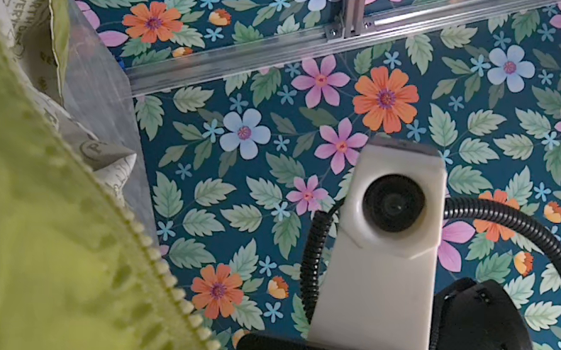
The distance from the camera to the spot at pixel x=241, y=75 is 91.0 centimeters.
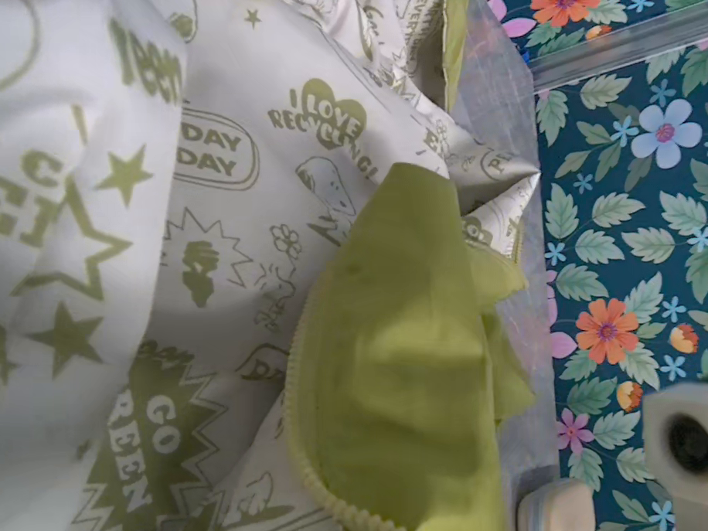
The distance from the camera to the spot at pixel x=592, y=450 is 65.8 centimeters.
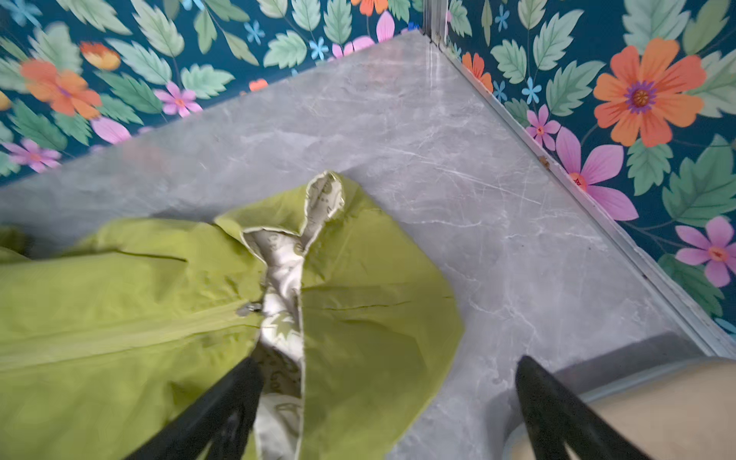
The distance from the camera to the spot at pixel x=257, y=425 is 15.6 centimeters.
